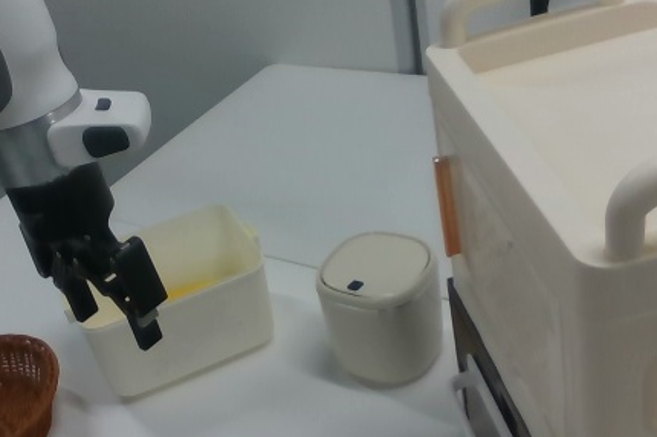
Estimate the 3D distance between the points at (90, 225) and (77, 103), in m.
0.094
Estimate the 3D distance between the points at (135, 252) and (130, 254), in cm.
0.5
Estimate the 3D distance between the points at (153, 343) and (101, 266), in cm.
7.8
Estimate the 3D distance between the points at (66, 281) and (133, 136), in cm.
18.4
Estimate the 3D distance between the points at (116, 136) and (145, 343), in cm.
18.1
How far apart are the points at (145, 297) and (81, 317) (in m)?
0.118
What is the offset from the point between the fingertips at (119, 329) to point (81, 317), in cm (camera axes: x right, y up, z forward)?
-3.7, 0.9, 2.4
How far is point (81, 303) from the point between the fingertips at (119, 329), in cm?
4.7
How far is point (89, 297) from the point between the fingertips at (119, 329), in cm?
4.7
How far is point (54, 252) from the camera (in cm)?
75.4
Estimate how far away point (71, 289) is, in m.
0.810
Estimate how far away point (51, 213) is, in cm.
69.7
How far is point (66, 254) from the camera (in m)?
0.755
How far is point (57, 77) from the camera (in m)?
0.667
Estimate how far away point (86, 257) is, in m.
0.735
